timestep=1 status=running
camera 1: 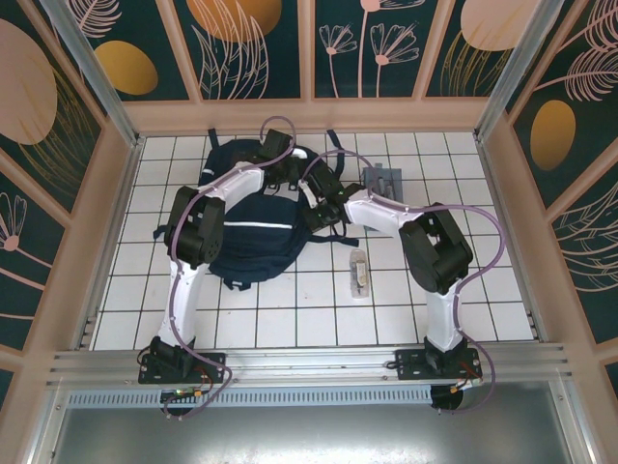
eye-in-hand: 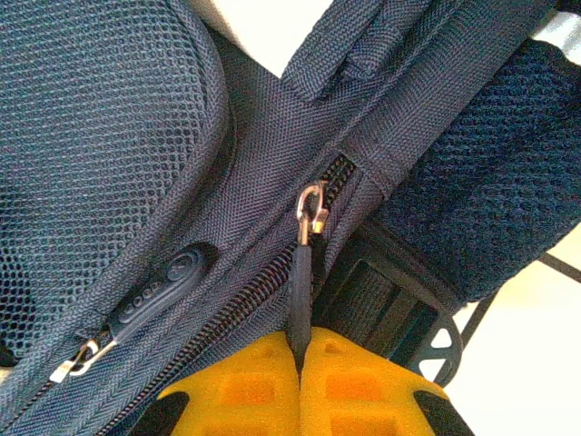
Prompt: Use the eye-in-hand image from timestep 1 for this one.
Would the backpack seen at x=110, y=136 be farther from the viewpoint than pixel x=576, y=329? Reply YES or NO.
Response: NO

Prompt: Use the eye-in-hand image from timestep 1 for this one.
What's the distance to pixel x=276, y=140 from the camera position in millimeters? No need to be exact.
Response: Looks like 96 millimetres.

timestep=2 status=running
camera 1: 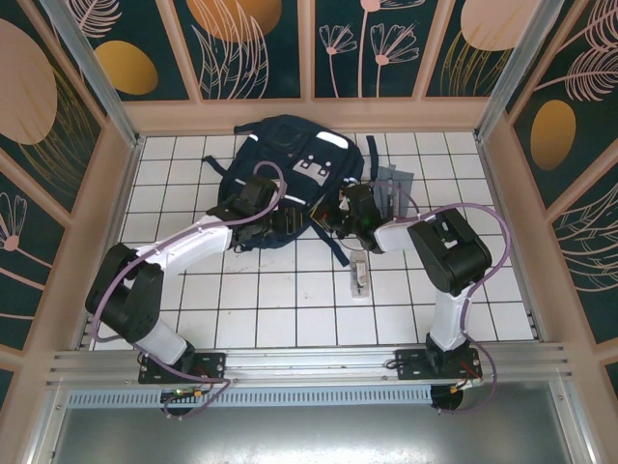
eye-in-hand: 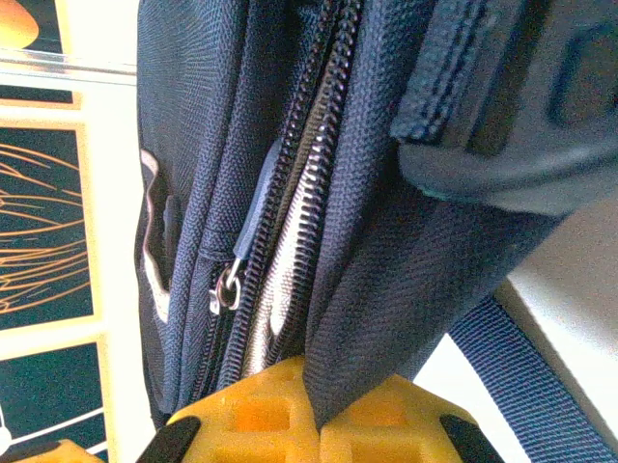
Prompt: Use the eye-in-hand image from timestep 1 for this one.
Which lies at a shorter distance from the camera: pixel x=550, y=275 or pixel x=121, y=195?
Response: It looks like pixel x=121, y=195 is nearer.

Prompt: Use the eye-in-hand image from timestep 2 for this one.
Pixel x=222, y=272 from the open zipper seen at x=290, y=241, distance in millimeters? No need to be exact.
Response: Close to 26 millimetres.

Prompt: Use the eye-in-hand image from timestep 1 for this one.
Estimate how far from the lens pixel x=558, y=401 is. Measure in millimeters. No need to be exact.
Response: I'd say 125 millimetres.

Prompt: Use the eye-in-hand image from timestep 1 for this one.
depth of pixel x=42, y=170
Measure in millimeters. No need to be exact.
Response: Roughly 95 millimetres.

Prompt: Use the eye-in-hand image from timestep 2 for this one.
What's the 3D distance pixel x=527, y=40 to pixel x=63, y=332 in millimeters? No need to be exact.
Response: roughly 694 millimetres

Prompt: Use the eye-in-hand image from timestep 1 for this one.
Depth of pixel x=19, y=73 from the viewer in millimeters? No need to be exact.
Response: It's 97 millimetres away.

